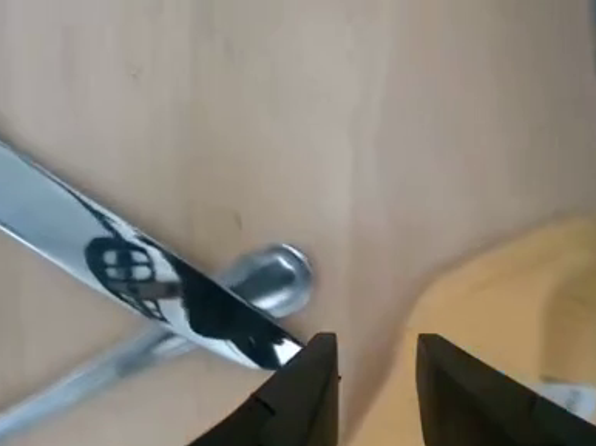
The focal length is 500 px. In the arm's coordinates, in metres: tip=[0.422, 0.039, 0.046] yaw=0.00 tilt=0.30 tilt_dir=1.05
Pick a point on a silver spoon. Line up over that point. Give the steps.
Silver spoon: at (267, 277)
Spot straight below the gripper: (337, 315)
Error right in the image: about -0.022 m
Error up in the image: about 0.013 m
Image right, in the arm's axes = (cos(yaw), sin(yaw)) = (cos(0.00), sin(0.00)) = (1.000, 0.000)
Image up, in the arm's axes = (-sin(yaw), cos(yaw)) = (0.000, 1.000)
Move = error right * image right + error up * image up = -0.022 * (1.000, 0.000) + 0.013 * (0.000, 1.000) = (-0.022, 0.013) m
Goal = tip + move = (0.422, 0.039) + (-0.022, 0.013) = (0.400, 0.052) m
Length of the move = sqrt((-0.022)^2 + 0.013^2) = 0.026 m
Lined up before moving (within 0.02 m)? 0.026 >= 0.02, so no
